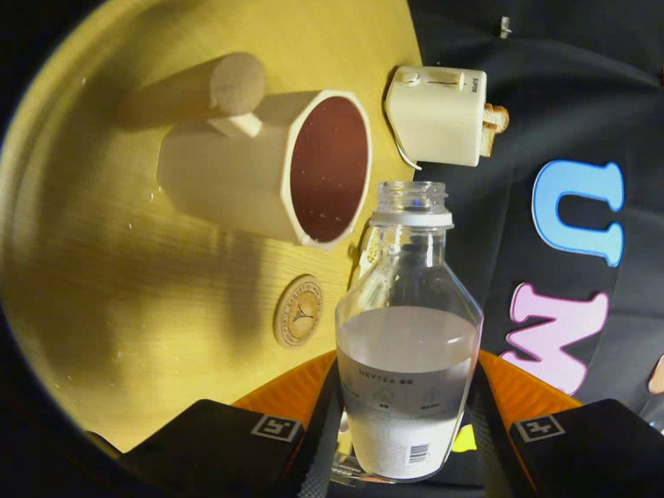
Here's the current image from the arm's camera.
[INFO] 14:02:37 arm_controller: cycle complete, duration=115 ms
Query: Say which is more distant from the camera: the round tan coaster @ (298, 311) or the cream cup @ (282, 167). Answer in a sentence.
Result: Of the two, the round tan coaster @ (298, 311) and the cream cup @ (282, 167), the farther is the round tan coaster.
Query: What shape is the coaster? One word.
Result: Round
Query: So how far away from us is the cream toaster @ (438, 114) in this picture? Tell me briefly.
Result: From the lens, the cream toaster @ (438, 114) is about 37.2cm away.
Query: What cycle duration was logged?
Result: The logged cycle duration was 115 ms.
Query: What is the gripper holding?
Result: It is holding a clear plastic bottle with no cap, partly filled with a pale liquid.
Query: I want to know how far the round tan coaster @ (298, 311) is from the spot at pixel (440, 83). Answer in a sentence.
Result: The real-world distance between the round tan coaster @ (298, 311) and the spot at pixel (440, 83) is approximately 41.8cm.
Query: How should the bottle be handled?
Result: Keep it upright and grip it gently, since it is open and could spill.
